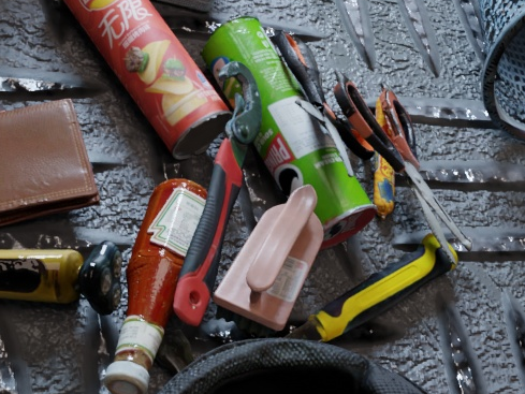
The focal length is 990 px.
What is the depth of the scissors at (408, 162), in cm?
97.1
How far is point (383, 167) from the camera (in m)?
1.008
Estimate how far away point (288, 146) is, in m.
0.916
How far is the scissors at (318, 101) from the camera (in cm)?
93.1
